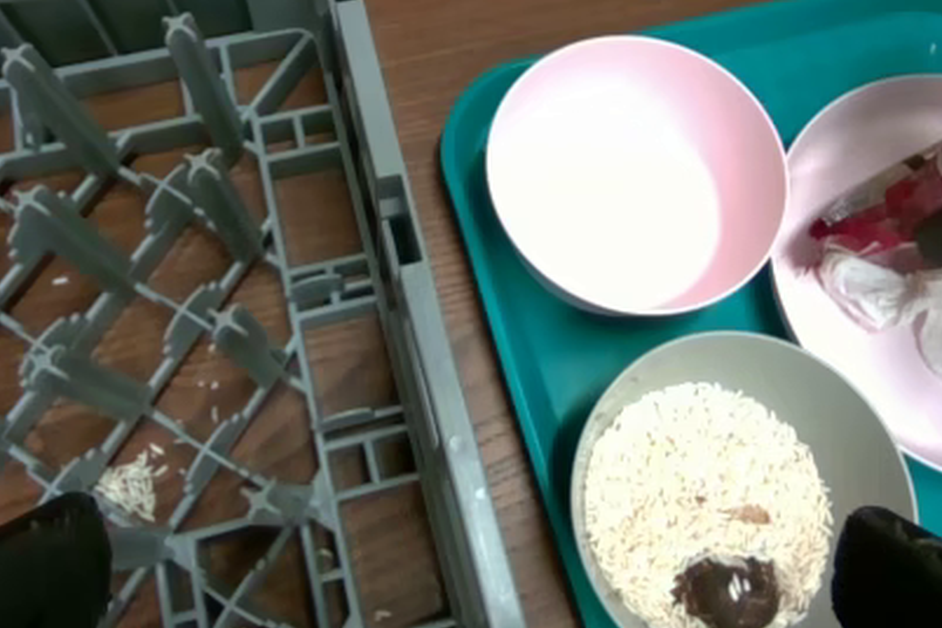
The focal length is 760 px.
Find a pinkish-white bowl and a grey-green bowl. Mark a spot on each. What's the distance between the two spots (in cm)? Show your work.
Pinkish-white bowl: pixel (638, 158), depth ≈ 34.0 cm
Grey-green bowl: pixel (751, 362), depth ≈ 28.6 cm
Difference across the image ≈ 9.0 cm
Depth difference = 34.0 − 28.6 = 5.4 cm
Total distance = √(difference across the image² + depth difference²) = √(9.0² + 5.4²) = 10.5 cm
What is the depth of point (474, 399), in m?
0.31
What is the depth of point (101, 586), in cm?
9.4
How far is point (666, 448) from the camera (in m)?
0.29
